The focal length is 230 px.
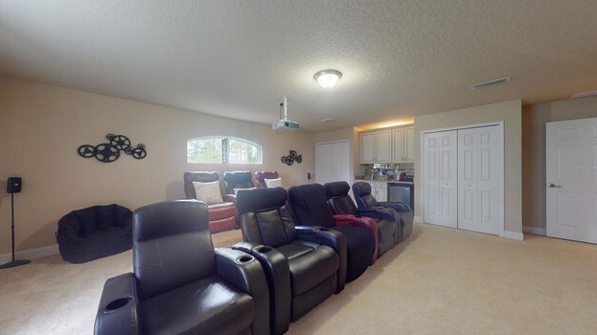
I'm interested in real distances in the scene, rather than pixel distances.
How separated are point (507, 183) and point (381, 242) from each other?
2.87m

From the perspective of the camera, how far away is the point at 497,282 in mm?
2540

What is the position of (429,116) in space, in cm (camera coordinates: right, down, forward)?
(293, -114, 507)

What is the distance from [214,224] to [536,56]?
5.13 meters

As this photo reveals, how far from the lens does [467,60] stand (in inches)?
102

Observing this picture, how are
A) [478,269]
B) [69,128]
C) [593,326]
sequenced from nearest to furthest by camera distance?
[593,326] → [478,269] → [69,128]

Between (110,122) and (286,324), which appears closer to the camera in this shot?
(286,324)

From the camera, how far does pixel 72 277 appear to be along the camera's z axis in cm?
266

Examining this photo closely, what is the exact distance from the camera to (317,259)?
208cm

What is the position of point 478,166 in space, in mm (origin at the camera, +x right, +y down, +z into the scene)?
(3512, -24, 4430)

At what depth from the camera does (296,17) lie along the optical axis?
1858mm

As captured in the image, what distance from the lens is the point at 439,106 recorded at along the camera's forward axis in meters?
4.47

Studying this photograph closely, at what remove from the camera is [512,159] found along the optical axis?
4.08 m

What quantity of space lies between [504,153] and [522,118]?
978 millimetres

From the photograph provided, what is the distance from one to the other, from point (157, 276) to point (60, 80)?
11.4ft

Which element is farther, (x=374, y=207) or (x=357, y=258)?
(x=374, y=207)

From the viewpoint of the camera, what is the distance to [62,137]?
344 cm

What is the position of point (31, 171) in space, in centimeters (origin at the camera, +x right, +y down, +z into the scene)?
(-386, 7, 322)

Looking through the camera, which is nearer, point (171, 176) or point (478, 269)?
point (478, 269)

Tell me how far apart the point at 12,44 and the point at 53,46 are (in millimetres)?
378

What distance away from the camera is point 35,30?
2.01 metres

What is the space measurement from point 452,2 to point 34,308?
4.44m

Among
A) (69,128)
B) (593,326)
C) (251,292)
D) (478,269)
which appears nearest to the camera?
(251,292)
